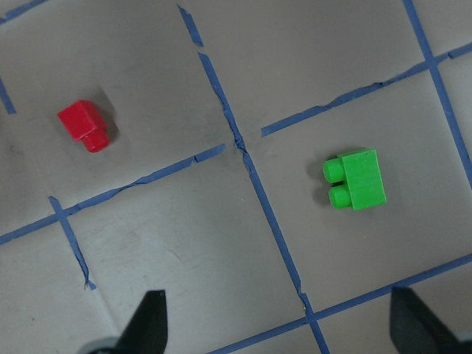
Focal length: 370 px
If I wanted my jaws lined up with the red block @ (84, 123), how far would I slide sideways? About 19.6 centimeters left.
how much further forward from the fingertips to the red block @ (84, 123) 25.7 centimeters or so.
